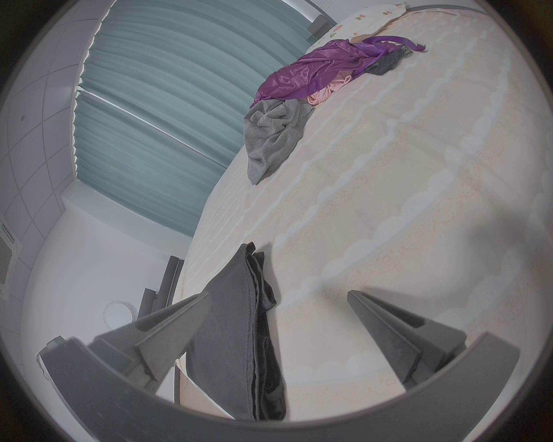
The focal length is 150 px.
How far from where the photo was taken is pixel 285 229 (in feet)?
0.664

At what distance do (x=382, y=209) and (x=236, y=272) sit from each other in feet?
0.678

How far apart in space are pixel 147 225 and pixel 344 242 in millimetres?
2936

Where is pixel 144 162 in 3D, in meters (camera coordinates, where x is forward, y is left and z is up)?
(1.419, 1.663, 0.740)

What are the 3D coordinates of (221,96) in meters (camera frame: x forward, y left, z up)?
(1.087, 0.502, 1.156)

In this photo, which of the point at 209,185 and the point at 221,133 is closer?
the point at 221,133

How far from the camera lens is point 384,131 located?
0.127 m

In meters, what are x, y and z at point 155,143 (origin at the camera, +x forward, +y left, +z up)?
(1.290, 1.372, 0.885)

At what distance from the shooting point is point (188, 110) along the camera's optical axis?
1119 mm

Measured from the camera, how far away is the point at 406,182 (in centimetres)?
9.5

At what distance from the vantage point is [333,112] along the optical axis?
230mm

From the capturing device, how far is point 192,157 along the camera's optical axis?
149.5cm

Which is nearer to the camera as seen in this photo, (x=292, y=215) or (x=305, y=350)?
(x=305, y=350)

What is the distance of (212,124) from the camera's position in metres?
1.266

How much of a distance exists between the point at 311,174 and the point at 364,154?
0.079 m

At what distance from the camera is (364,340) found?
76mm

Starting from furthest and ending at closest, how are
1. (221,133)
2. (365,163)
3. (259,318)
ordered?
(221,133)
(259,318)
(365,163)

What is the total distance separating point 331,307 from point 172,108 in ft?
6.129

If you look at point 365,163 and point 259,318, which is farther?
point 259,318

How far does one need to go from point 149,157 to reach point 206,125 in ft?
2.897

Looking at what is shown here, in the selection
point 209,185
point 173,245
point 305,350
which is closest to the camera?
point 305,350

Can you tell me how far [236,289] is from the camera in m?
0.206

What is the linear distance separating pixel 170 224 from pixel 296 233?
275.9 cm
